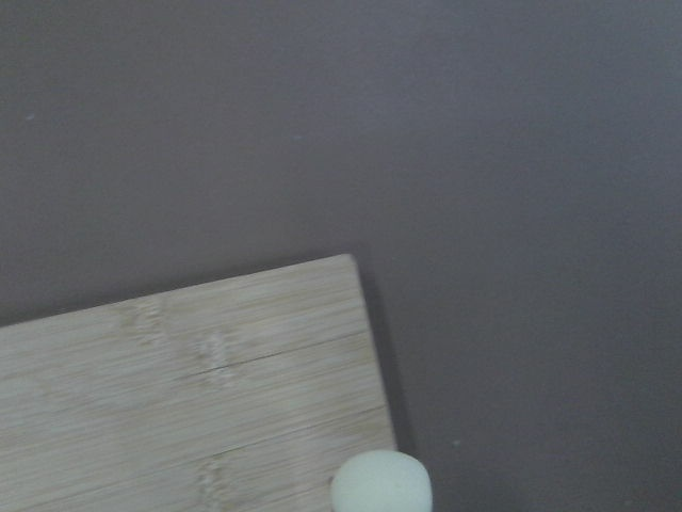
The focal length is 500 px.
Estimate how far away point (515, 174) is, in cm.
25.7
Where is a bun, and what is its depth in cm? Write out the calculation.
Location: (380, 486)
Opposite edges: (331, 480), (431, 480)
Size in the image = 431 − 331 = 100 px
Actual size ≈ 3.5 cm
Distance from the camera = focal length × actual size ÷ size in the image = 500 × 3.5 ÷ 100 = 17.5 cm
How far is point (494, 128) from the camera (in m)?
0.260
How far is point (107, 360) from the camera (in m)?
0.189
